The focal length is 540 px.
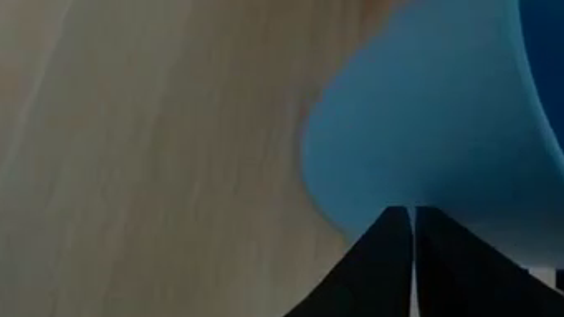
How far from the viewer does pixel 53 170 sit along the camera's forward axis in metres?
0.146

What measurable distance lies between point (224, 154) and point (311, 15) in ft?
0.203

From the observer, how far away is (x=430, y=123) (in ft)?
0.339

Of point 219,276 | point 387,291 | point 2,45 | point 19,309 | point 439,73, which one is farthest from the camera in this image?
point 2,45

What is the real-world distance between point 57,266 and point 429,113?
0.325 feet

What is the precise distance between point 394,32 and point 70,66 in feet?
0.289

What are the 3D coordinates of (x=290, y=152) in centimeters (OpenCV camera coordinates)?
(0.3, -0.2, 17.7)

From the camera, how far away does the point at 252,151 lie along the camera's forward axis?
6.74 inches

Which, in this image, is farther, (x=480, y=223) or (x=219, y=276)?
(x=219, y=276)

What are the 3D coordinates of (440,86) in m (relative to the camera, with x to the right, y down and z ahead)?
(0.030, -0.014, 0.098)

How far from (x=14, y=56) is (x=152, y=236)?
0.181 meters

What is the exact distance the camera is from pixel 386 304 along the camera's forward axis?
64mm

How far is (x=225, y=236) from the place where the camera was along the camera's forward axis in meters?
0.163

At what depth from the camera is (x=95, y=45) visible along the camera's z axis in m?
0.156

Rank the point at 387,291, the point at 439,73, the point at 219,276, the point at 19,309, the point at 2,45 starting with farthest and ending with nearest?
the point at 2,45
the point at 219,276
the point at 19,309
the point at 439,73
the point at 387,291

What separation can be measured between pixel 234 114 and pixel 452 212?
0.083m

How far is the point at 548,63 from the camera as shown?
14.5 cm

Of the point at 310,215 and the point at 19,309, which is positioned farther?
the point at 310,215

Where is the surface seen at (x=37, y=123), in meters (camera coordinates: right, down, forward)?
(-0.061, -0.009, 0.147)

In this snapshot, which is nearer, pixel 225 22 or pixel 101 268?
pixel 101 268

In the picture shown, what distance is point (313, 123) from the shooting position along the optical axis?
16.8 centimetres

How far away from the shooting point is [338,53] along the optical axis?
19.3 cm

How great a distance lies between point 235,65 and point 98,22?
41 millimetres
